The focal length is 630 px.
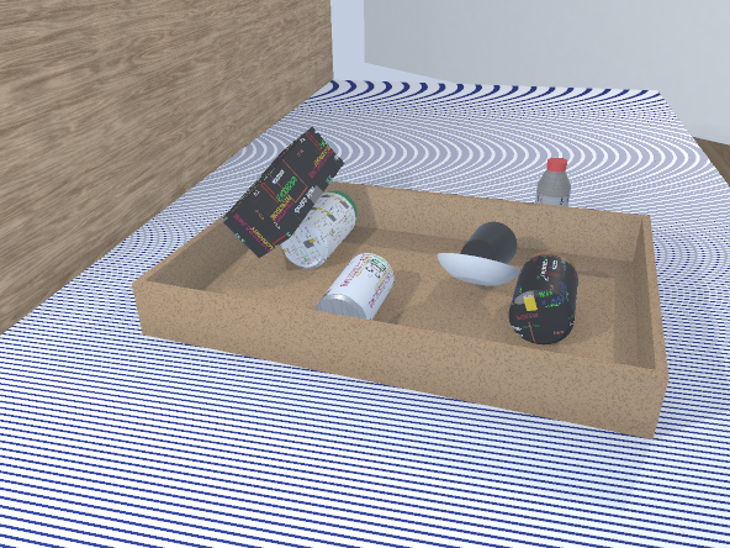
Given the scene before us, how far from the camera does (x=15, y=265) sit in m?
0.822

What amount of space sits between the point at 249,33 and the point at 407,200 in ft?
2.285

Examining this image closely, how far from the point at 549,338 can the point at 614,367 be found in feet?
0.478

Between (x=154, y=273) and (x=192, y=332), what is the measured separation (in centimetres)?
9.2

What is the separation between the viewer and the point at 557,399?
64.3cm

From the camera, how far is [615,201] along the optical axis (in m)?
1.166

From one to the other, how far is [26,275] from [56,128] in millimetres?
205

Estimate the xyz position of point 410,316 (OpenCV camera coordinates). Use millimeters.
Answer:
(59, 55, 828)

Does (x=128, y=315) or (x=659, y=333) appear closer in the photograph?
(x=659, y=333)

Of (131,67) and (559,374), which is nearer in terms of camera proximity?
(559,374)

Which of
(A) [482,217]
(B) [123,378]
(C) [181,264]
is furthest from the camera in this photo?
(A) [482,217]

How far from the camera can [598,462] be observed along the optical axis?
60.3cm

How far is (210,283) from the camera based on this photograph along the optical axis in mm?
914

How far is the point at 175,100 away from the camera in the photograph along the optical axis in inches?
46.05

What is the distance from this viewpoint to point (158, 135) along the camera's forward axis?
3.687 ft

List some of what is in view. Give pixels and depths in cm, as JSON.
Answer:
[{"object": "jar", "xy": [321, 230], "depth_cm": 91.2}, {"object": "bowl", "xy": [477, 269], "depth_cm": 77.9}, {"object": "cup", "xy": [492, 242], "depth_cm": 82.1}, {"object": "can", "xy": [359, 288], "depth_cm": 76.9}]

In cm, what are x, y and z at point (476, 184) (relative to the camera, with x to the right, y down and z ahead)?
(22.1, -17.7, 125.5)

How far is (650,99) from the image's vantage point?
183.8 centimetres
